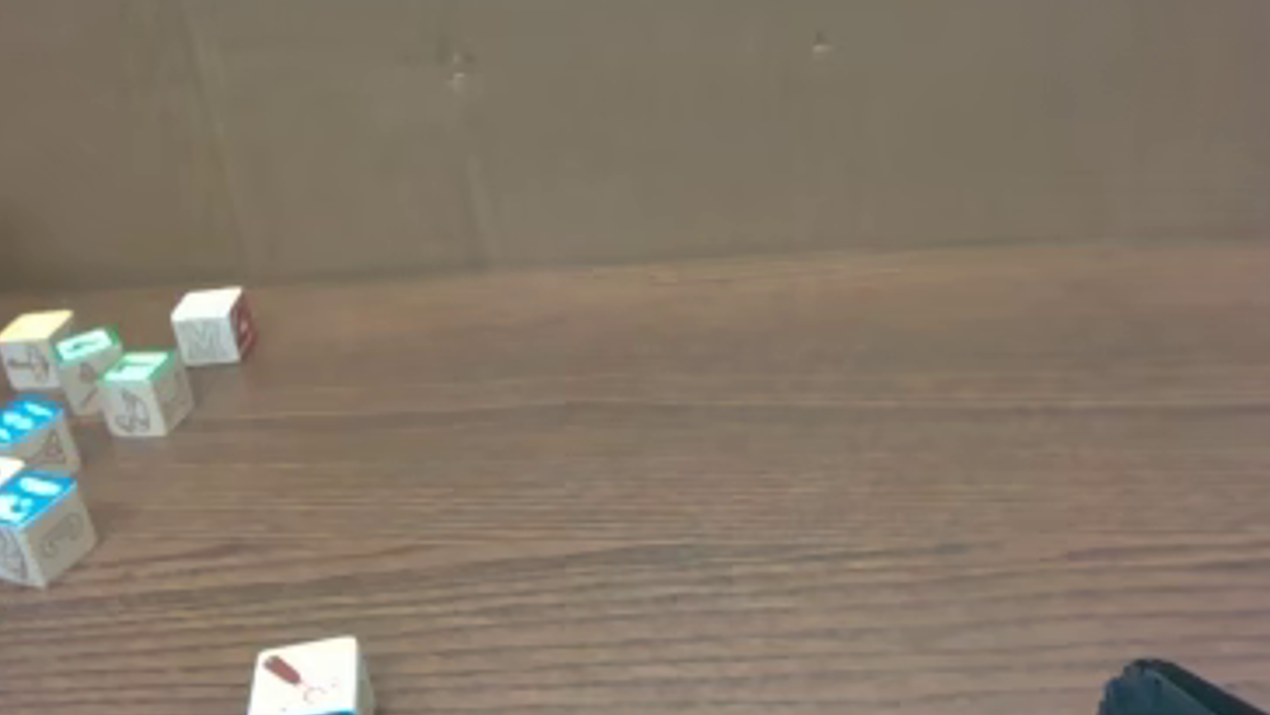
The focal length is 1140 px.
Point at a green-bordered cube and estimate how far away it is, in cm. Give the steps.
Pixel: (141, 388)
Edges: (102, 392), (190, 392)
Size in pixels = 190 − 102 = 88 px
Physical size ≈ 3.9 cm
Distance = focal length × physical size / size in pixels = 1140 × 3.9 / 88 = 50.5 cm
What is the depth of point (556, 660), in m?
0.361
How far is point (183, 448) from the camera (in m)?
0.516
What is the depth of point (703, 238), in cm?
62.9
